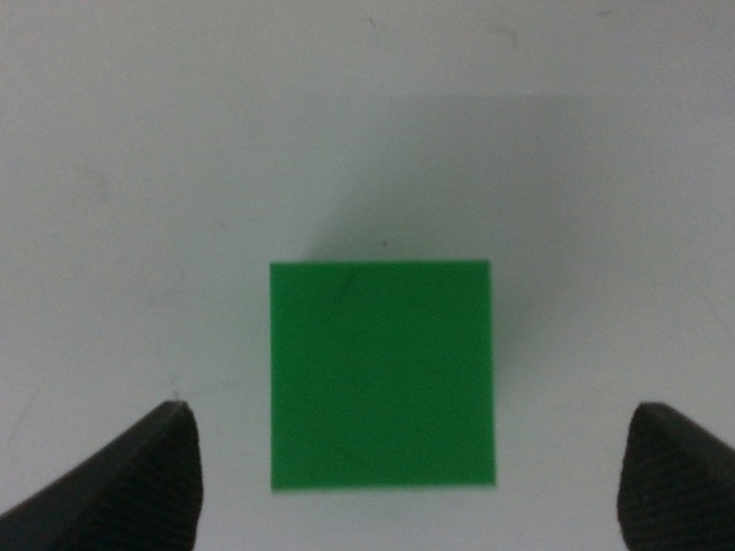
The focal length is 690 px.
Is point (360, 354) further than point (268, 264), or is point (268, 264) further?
point (268, 264)

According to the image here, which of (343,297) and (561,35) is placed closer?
(343,297)

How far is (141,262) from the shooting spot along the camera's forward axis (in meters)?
0.200

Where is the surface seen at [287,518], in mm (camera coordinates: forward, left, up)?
(201, 23, -70)

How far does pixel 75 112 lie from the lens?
0.652ft

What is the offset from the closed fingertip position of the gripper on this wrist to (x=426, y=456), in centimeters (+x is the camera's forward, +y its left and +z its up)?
(3.9, -0.6, -1.0)

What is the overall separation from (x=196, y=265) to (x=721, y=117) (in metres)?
0.162

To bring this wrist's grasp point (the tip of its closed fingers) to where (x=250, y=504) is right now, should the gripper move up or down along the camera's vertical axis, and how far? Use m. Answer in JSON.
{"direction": "down", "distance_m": 0.035}

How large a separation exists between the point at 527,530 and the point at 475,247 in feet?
0.276

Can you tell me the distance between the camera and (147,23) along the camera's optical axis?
0.200 meters

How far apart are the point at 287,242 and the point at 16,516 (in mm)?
128

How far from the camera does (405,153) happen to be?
203 mm

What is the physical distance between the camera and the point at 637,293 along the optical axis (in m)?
0.206

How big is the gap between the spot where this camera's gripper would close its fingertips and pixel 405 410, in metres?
0.036

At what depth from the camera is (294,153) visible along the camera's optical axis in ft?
0.662

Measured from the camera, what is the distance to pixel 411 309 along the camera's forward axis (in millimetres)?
158

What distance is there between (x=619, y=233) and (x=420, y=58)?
0.257ft

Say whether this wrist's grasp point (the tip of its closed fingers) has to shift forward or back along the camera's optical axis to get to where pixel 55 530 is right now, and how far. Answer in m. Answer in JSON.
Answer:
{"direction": "back", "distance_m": 0.042}

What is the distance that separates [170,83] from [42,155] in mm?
42

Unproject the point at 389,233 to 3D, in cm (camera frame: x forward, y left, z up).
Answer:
(20.3, -0.7, 1.2)

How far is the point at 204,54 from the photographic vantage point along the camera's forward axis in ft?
0.657

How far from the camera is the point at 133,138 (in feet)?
0.655

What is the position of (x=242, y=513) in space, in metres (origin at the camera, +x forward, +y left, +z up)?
(0.201, 0.036, -0.069)

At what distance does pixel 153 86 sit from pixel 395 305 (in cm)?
10.0

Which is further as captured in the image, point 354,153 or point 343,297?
point 354,153
